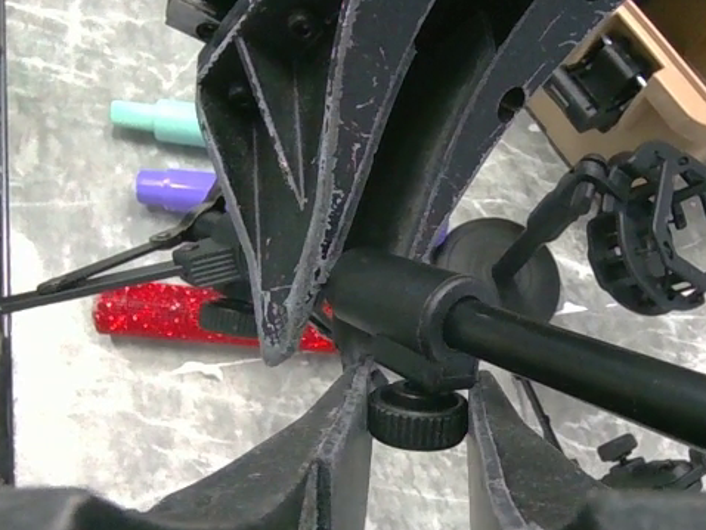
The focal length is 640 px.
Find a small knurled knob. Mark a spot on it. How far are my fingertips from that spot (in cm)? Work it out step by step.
Where the fingertips would meet: pixel (419, 384), depth ~ 14.9 cm
Small knurled knob: pixel (417, 415), depth ~ 12.8 cm
Forward = object depth - fingertip depth = 12.8 - 14.9 = -2.1 cm
Right of the fingertips ~ 0.0 cm
Down from the fingertips ~ 0.4 cm
Total distance = sqrt(forward**2 + right**2 + down**2) = sqrt((-2.1)**2 + 0.0**2 + 0.4**2) = 2.1 cm
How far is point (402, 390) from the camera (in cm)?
13.3
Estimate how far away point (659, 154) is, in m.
0.389
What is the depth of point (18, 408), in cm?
42.6
